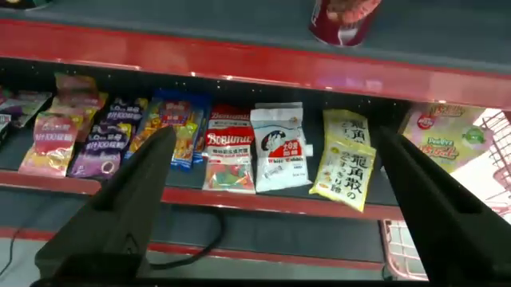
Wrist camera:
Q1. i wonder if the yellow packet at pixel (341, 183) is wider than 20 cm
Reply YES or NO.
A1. NO

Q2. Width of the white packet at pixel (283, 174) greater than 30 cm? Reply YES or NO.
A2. NO

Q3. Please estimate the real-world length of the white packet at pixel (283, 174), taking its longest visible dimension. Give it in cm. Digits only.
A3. 21

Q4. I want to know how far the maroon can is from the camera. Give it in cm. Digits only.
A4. 27

